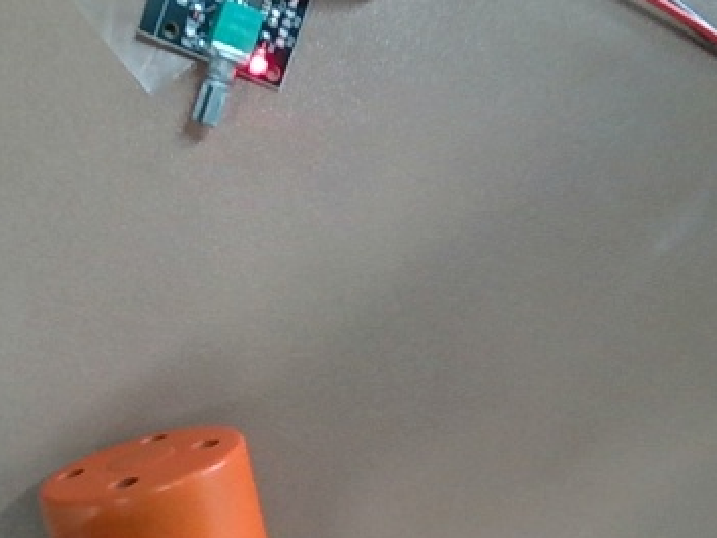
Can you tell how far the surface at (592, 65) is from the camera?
Depth: 22 cm.
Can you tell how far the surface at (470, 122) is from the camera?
Depth: 21 cm.
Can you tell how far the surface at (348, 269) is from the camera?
Depth: 20 cm.
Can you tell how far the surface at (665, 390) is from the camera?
Depth: 23 cm.
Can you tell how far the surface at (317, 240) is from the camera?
Depth: 20 cm.
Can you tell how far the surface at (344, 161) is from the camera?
Depth: 20 cm.
